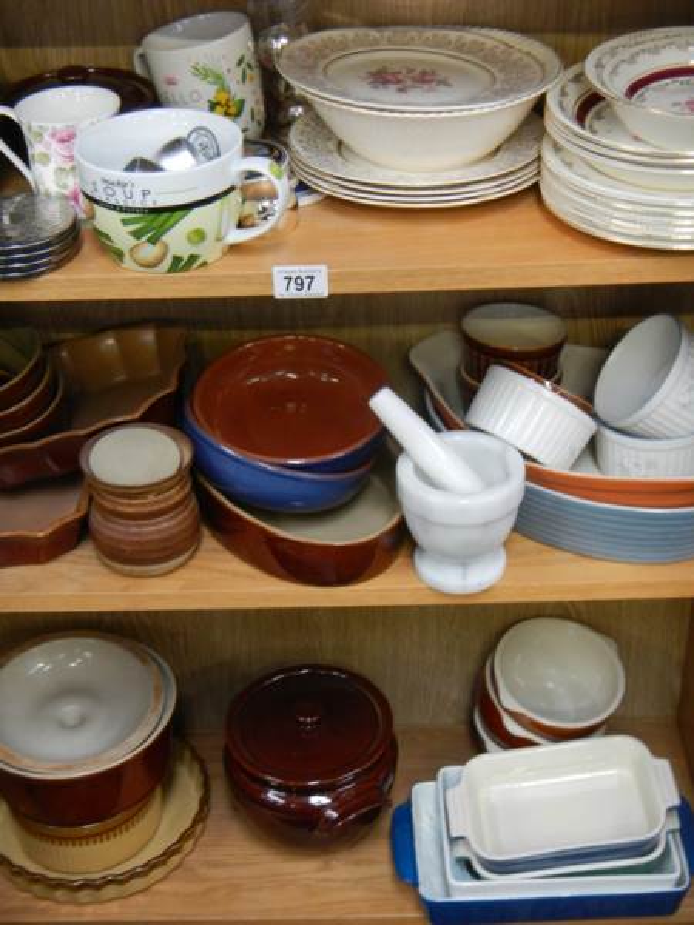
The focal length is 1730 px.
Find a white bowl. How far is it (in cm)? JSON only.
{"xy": [421, 133], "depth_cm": 138.5}
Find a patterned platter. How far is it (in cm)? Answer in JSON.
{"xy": [420, 67], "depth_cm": 147.9}
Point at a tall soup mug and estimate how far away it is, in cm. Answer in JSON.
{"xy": [170, 196], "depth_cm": 135.4}
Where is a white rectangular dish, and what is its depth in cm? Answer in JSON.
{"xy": [557, 877], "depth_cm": 168.2}
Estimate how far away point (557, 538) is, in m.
1.574
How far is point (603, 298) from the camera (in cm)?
170.7
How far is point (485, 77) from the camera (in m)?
1.453
